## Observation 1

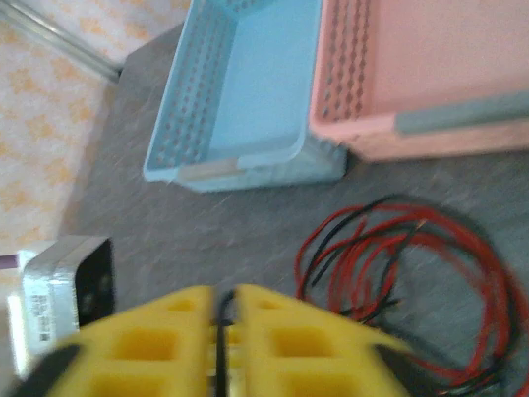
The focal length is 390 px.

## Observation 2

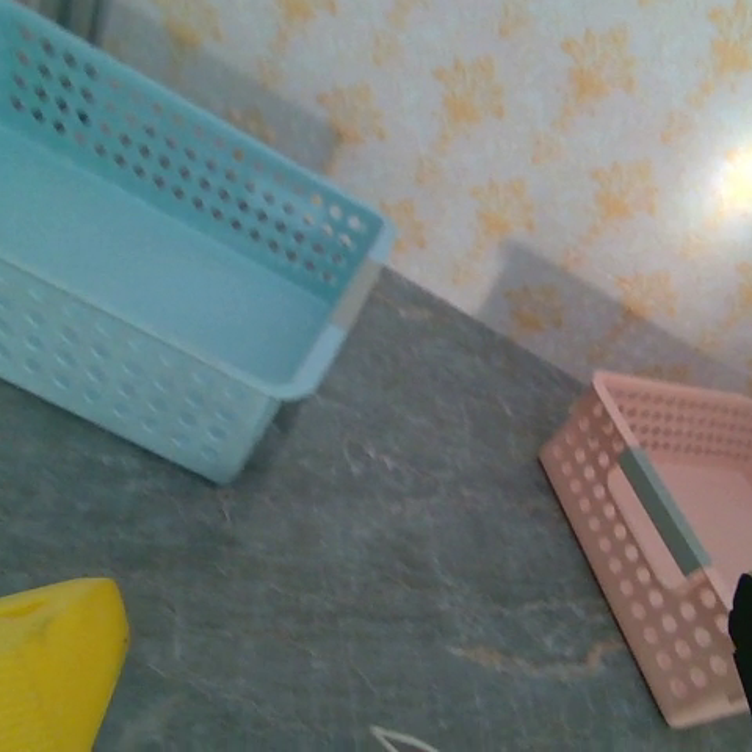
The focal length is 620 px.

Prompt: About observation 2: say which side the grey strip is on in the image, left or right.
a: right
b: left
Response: a: right

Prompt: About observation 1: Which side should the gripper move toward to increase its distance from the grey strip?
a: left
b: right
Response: a: left

